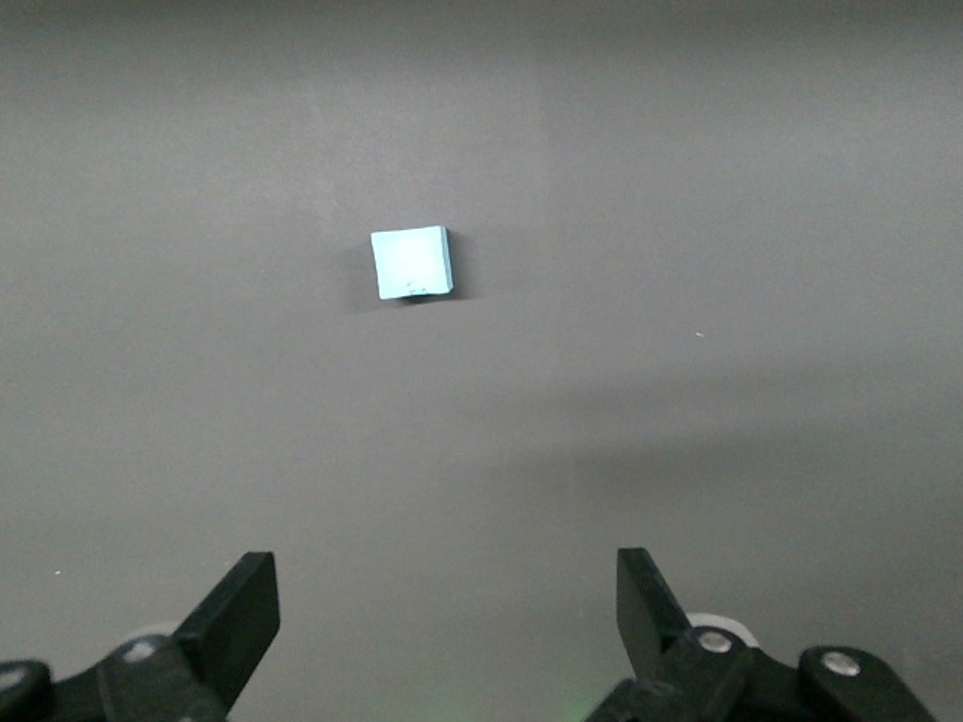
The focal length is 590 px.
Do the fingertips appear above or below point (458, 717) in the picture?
above

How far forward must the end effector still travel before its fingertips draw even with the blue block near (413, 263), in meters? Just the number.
0.364

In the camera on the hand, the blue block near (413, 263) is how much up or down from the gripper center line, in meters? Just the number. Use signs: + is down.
-0.122

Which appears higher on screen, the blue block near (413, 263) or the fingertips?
the blue block near (413, 263)

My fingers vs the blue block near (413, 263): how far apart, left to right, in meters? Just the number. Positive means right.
-0.055

